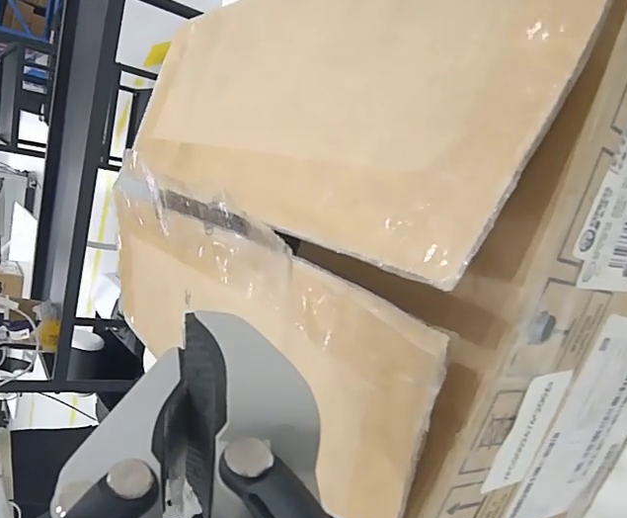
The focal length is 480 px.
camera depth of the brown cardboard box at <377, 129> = 19cm.
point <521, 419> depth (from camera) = 18cm.
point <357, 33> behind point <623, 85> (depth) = 6cm.
